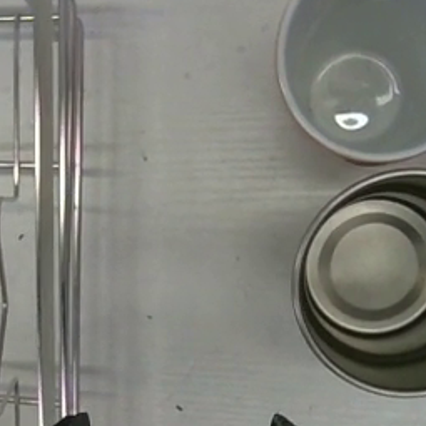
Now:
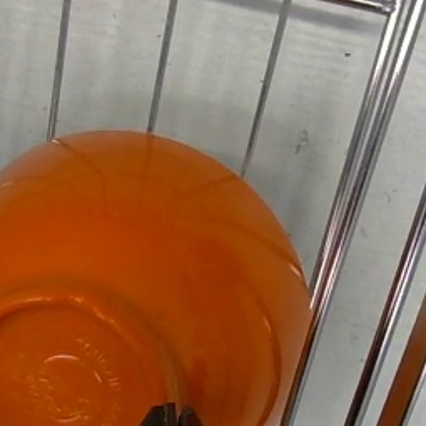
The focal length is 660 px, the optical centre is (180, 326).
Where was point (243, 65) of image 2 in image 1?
[20, 424]
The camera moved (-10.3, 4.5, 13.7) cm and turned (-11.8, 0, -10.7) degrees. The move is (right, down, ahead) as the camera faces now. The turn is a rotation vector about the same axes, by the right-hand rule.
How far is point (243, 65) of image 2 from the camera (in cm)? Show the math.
In image 1: (20, 424)
Lens distortion: small
Corrected for the turn = (20, 424) rotated by (11.8, 0, 10.7) degrees = (18, 257)
Disparity in x = 18 - 243 = -225 px
Pixels from centre = 18 - 180 = -162 px
Depth = (focal length * move right - pixels from centre * move ahead) / disparity = (660 * (-10.3) - (-162) * 13.7) / (-225) = (-6798 - (-2219.4)) / (-225) = -4578.6 / (-225) = 20.3 cm
